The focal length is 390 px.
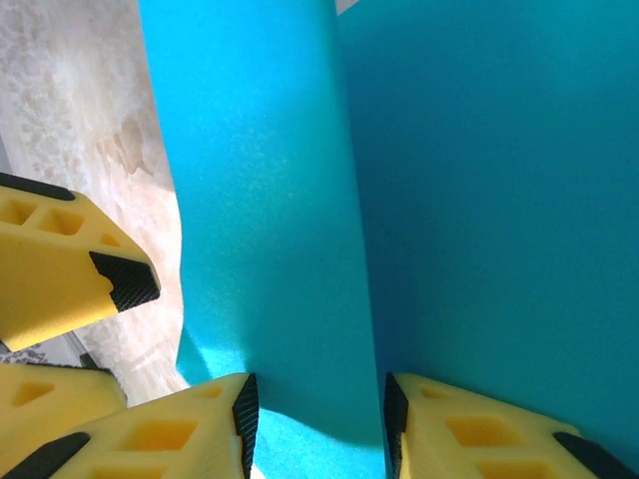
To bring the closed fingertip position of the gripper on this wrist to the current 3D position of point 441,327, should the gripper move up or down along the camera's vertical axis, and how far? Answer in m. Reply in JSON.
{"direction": "up", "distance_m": 0.017}

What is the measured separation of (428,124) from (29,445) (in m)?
0.09

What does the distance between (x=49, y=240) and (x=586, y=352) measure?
127mm

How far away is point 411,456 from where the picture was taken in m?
0.07

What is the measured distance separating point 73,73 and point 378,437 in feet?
0.83

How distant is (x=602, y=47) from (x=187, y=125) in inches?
2.92

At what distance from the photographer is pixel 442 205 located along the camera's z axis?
76 mm

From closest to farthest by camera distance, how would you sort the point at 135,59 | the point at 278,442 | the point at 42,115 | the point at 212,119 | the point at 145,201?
the point at 212,119
the point at 278,442
the point at 135,59
the point at 145,201
the point at 42,115

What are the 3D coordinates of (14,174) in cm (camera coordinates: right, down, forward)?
(-44.3, -10.1, 56.3)

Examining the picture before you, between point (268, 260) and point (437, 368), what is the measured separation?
0.146 ft

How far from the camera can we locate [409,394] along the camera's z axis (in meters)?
0.08

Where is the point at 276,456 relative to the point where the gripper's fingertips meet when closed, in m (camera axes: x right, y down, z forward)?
(-0.012, 0.021, 0.010)

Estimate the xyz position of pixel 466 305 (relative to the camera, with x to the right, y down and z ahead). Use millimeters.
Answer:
(29, 12, 78)

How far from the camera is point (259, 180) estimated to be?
0.08 metres

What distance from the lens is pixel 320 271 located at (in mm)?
79

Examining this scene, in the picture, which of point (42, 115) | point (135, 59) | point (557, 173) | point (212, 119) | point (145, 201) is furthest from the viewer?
point (42, 115)

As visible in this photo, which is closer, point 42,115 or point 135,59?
point 135,59

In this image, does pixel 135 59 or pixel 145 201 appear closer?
pixel 135 59

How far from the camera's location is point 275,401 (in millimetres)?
95

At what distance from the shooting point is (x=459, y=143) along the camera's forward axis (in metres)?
0.07

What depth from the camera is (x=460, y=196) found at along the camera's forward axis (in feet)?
0.24

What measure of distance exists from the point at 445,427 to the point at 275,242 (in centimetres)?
4.6

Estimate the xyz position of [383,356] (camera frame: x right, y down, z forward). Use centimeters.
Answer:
(1.6, 2.8, 9.8)

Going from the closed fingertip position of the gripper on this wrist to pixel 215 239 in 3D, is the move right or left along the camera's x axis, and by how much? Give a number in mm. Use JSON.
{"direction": "left", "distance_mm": 24}

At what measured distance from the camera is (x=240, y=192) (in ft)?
0.27

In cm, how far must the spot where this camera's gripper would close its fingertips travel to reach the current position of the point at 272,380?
1.2

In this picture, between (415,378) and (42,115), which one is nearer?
(415,378)
